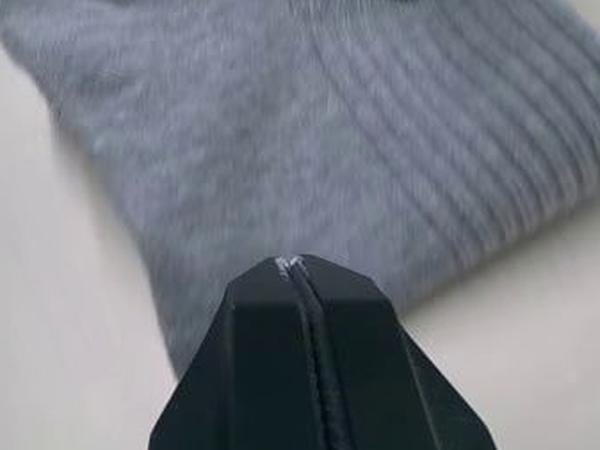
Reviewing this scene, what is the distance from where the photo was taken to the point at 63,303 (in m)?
0.111

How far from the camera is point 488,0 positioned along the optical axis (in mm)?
128

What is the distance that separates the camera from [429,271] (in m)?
0.106

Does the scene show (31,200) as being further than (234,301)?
Yes

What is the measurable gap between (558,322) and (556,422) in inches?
0.57

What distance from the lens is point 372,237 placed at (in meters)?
0.108

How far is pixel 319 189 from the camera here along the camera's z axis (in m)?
0.112

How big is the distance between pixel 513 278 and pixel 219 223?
0.046 m

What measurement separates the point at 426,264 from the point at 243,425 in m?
0.053

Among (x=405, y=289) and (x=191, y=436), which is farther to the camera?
(x=405, y=289)

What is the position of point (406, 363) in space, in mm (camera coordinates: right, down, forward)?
(10, 14, 71)

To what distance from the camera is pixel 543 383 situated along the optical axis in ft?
0.343

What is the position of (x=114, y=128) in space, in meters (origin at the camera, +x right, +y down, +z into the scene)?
(-0.031, -0.016, 0.115)

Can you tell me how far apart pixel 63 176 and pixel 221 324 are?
5.9cm

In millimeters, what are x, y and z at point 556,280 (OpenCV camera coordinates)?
(39, 8, 110)

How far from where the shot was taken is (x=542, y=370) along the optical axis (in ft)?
0.344

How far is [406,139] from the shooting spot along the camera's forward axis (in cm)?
11.5

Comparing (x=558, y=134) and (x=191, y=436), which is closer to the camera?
(x=191, y=436)

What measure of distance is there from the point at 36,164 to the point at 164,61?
30 mm

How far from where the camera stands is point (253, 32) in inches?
5.01

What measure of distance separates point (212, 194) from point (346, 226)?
0.070ft
